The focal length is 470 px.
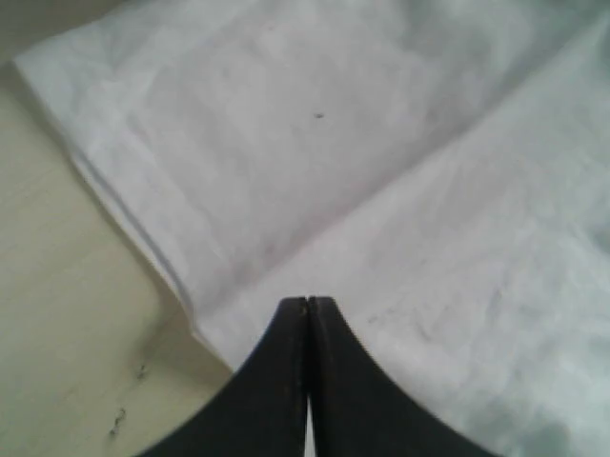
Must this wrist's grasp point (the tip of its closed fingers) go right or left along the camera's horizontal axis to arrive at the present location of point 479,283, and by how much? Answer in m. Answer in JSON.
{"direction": "right", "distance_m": 0.080}

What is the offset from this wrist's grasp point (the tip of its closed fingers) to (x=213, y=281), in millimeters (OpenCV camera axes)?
(-41, 0, 85)

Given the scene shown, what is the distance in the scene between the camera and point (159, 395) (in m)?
0.207

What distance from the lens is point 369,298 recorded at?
0.698 feet

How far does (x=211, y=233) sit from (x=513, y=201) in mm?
138

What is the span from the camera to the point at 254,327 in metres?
0.206

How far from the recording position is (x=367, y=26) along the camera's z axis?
0.209m

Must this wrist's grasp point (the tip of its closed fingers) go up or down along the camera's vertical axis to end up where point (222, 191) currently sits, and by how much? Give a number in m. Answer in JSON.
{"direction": "up", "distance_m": 0.039}

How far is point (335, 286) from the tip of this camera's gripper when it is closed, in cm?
9.2

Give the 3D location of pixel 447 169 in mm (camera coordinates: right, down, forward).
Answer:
(66, -17, 215)

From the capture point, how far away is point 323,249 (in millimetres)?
210

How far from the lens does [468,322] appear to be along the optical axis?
0.717 ft

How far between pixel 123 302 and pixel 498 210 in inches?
6.81

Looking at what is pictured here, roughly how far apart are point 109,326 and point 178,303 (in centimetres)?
3.1

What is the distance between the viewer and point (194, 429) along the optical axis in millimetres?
64

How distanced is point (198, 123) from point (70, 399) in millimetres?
131

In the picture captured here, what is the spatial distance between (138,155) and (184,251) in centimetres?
4.6

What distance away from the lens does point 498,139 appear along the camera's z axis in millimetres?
216

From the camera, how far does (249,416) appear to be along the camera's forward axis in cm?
6.8

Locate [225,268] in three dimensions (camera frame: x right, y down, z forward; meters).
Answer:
(-0.034, 0.027, 0.205)

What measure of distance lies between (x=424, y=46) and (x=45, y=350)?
0.696 feet

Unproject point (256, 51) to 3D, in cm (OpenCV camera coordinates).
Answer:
(-2.0, -6.7, 20.4)
